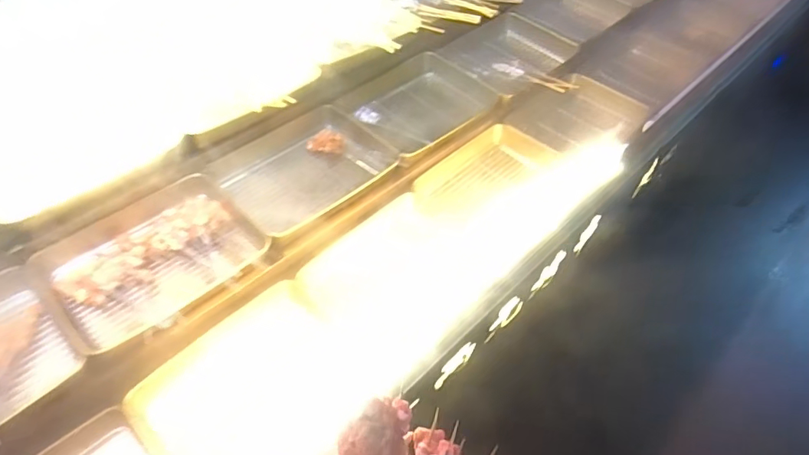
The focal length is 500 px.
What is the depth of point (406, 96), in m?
1.299
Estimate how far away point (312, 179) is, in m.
1.095
